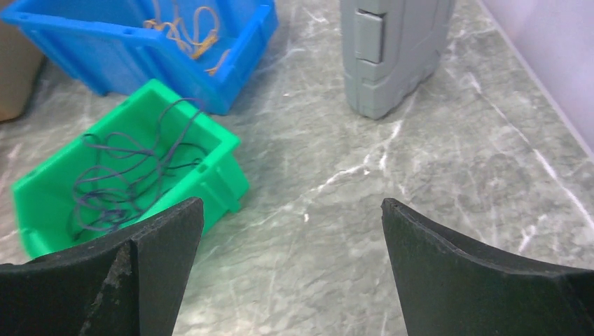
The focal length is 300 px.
Operator: Checking: how far is the spot at pixel <459, 171> from my camera right now? Roughly is fine.
Robot: 28 centimetres.
Operator: the depth at the spot at pixel <335, 71>? Roughly is fine.
Robot: 36 centimetres.
Operator: How far does the spot at pixel <131, 115> lie from the point of view of this shot? Roughly is fine.
Robot: 27 centimetres.
Operator: In terms of distance to the camera, which is greater: the spot at pixel <482, 298> or the spot at pixel <314, 221>?
Robot: The spot at pixel <314, 221>.
Operator: Give the depth of the spot at pixel <25, 180> relative to the camera. Roughly is fine.
Robot: 23 centimetres.
